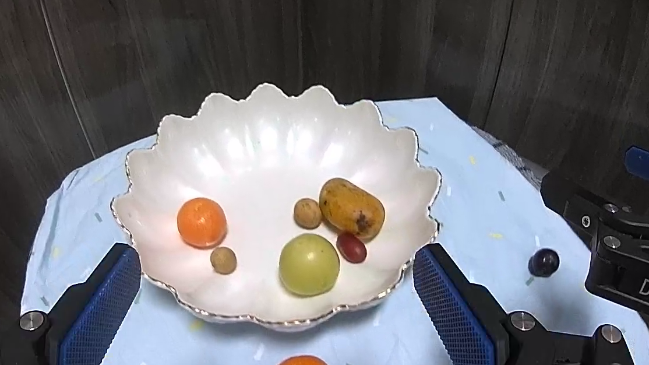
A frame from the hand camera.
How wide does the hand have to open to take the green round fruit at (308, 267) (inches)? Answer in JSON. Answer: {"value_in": 1.8}
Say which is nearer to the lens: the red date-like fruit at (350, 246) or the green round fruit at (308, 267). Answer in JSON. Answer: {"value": "green round fruit"}
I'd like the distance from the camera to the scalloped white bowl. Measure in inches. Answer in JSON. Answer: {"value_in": 16.0}
